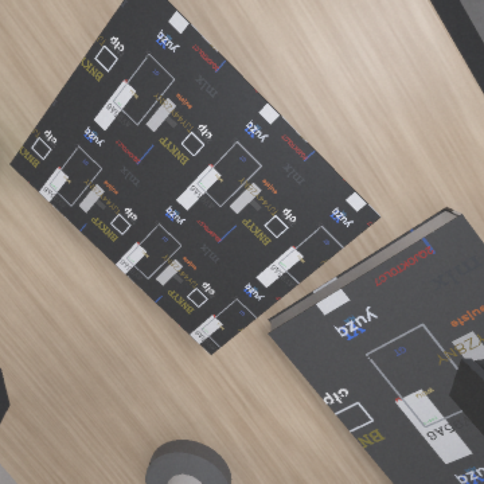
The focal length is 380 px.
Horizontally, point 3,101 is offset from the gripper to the left.
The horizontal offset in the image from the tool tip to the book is 17 cm right.
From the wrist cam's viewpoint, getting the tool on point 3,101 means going up.
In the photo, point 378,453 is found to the right of the gripper.
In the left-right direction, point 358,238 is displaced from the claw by 13 cm right.
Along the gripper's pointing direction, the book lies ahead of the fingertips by 18 cm.
